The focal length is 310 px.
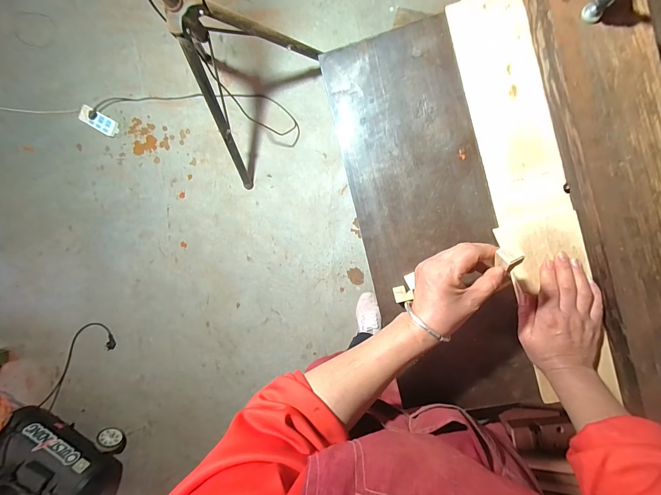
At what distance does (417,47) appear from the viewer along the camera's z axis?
0.492m

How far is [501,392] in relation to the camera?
494 mm

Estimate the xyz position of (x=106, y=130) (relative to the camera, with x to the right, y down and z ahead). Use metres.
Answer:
(-1.020, -0.535, 1.409)

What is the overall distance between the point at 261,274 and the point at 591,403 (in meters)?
1.171

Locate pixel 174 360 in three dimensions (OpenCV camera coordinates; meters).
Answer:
(-0.725, 0.527, 1.440)

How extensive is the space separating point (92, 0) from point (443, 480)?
2052mm

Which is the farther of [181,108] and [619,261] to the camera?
[181,108]

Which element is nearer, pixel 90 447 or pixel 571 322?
pixel 571 322

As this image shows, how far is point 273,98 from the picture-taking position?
4.295ft

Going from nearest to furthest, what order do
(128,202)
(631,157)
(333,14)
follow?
1. (631,157)
2. (333,14)
3. (128,202)

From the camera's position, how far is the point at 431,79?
1.608 feet

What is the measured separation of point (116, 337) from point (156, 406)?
1.248 feet

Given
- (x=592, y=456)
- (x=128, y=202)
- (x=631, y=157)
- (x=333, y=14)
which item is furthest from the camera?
(x=128, y=202)

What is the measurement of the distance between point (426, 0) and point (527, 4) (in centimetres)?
96.9

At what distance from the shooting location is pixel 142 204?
1410 mm

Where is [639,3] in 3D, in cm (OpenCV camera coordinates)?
(40.1, -31.7, 40.2)

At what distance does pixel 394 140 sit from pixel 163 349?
1.435m

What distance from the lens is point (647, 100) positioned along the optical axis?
0.400m

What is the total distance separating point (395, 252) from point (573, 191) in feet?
0.885

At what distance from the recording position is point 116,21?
1.381m

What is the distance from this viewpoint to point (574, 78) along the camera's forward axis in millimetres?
411

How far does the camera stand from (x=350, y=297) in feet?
4.264

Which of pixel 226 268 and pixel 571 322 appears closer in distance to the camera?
pixel 571 322
